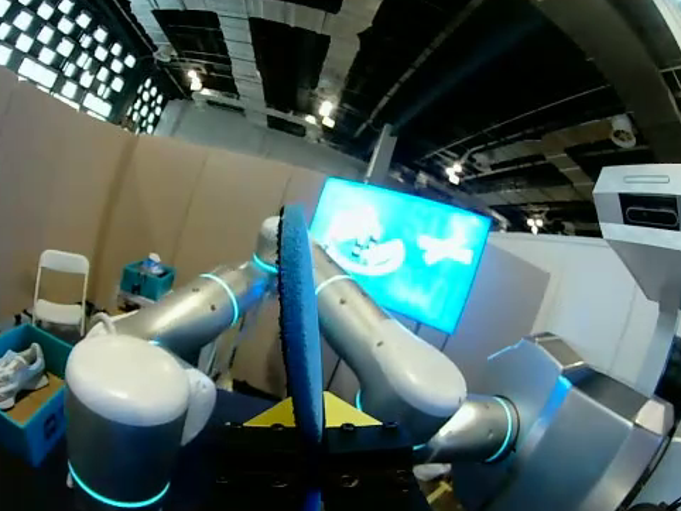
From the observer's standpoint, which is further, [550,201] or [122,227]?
[550,201]

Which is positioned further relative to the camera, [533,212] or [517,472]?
[533,212]

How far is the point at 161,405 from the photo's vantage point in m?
0.145

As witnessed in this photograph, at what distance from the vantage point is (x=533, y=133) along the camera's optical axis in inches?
177.12

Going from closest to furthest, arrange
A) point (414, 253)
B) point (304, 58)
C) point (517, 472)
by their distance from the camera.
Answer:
point (517, 472) < point (414, 253) < point (304, 58)

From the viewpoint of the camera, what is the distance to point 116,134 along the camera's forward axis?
2019mm

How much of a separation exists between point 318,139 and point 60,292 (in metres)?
6.862

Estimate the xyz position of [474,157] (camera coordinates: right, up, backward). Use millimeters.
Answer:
(3202, 2372, -6380)

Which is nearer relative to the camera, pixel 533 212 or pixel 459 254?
pixel 459 254

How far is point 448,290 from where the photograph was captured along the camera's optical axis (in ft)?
4.884

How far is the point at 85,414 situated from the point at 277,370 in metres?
2.298

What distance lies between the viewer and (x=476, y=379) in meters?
2.246

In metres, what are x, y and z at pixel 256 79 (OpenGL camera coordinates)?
(-1.724, 3.872, -5.515)

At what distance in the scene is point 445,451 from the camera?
0.345 m

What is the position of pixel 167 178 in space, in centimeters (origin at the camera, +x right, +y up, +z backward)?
(-148.4, 70.3, -223.1)

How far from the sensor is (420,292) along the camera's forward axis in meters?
1.566

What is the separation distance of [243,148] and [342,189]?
255.30 inches

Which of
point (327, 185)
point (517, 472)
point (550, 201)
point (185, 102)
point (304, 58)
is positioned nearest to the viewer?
point (517, 472)

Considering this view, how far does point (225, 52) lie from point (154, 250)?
5087 mm

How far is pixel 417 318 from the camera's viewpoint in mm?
1559

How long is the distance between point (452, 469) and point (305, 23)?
5.128 meters

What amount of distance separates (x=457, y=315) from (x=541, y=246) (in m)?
1.720

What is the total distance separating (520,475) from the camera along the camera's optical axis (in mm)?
317
